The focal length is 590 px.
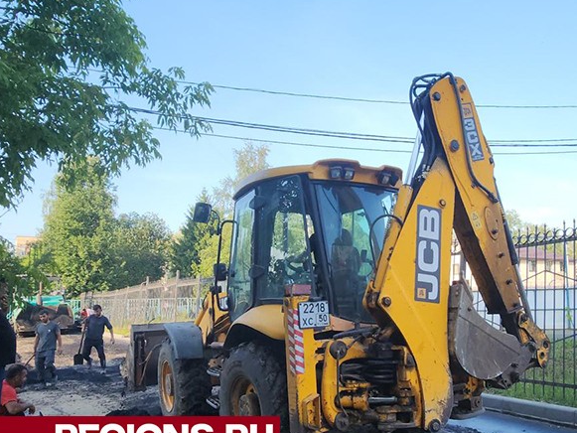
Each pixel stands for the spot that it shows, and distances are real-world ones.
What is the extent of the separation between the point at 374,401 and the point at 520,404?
13.5 feet

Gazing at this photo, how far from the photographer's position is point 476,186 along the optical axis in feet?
16.7

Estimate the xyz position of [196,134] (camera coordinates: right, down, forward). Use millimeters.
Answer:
(-1152, -1007, 7474)

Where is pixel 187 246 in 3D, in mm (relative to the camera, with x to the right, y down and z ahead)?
(-6928, 2117, 40398)

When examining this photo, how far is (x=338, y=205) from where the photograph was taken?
544 centimetres

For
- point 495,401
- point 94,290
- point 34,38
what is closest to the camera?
point 34,38

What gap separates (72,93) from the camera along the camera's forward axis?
5507 millimetres

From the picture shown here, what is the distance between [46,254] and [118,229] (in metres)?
39.5

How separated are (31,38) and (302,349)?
12.6ft

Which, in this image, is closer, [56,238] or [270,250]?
[270,250]

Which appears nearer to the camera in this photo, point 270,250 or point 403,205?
point 403,205

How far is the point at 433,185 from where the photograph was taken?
4.87 metres

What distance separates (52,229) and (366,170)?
129ft

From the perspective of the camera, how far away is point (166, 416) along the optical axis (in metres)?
6.99

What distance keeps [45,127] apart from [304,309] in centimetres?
250

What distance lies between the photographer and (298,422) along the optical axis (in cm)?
435

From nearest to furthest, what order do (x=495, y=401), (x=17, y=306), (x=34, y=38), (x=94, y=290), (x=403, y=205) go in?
(x=17, y=306) < (x=403, y=205) < (x=34, y=38) < (x=495, y=401) < (x=94, y=290)

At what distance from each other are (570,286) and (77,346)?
16.6 meters

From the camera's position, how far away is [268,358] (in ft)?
16.3

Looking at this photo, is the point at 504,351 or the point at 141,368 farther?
the point at 141,368

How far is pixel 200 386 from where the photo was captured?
657 centimetres

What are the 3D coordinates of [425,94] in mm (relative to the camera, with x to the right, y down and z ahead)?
(1165, -1024, 5165)

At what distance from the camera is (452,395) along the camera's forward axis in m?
4.54
